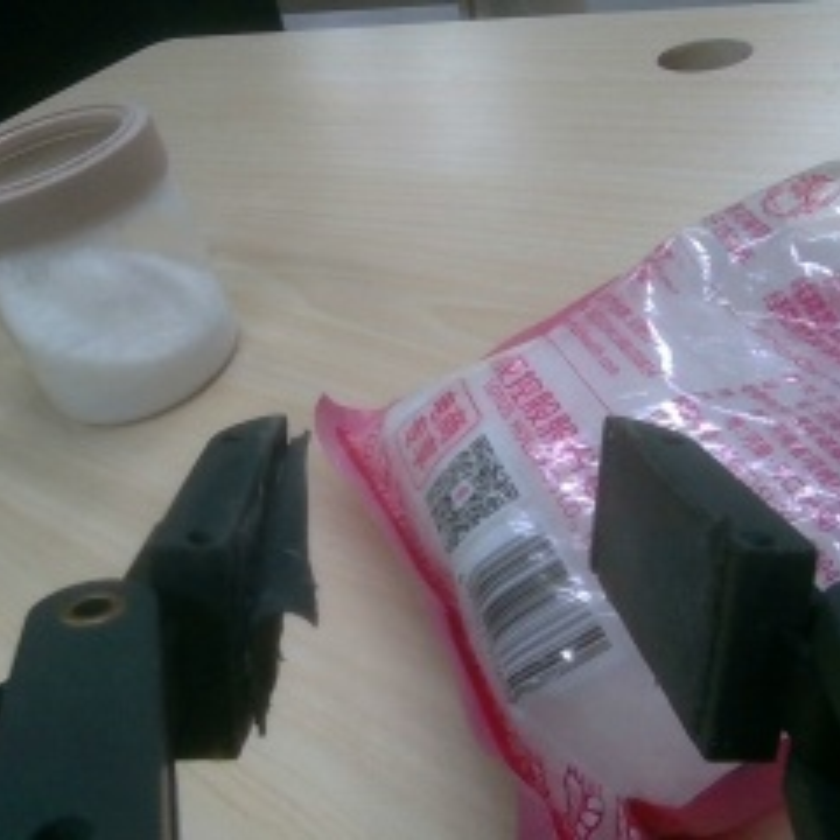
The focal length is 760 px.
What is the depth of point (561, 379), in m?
0.167
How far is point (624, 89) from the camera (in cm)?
41.0
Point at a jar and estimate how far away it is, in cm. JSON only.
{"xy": [57, 211], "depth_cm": 23.0}
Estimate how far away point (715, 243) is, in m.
0.183
